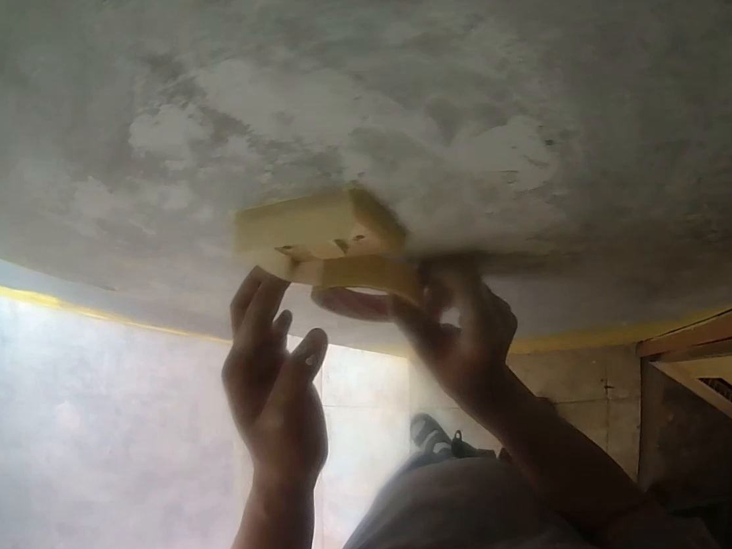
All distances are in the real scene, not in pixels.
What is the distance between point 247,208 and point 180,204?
0.129 ft

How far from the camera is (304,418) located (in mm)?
255

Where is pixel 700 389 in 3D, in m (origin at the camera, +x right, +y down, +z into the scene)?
(1.147, 0.375, 0.995)

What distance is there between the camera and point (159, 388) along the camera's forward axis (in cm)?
131.4

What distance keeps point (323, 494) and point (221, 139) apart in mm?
1715

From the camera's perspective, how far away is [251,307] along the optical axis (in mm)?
275

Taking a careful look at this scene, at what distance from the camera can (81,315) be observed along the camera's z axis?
1025 millimetres

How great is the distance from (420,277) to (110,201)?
22.0cm

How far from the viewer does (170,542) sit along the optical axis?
1208mm

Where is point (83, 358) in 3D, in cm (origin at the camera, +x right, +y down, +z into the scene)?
(-87.7, 24.9, 101.2)

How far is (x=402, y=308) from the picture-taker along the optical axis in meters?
0.305

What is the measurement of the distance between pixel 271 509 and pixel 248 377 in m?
0.109

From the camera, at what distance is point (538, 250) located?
0.273 meters

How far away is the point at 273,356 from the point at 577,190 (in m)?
0.225

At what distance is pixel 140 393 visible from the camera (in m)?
1.228

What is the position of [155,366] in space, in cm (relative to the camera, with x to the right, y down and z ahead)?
(-76.7, 32.4, 130.5)

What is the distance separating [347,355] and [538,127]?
1.613 meters

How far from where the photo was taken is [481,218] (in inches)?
8.94
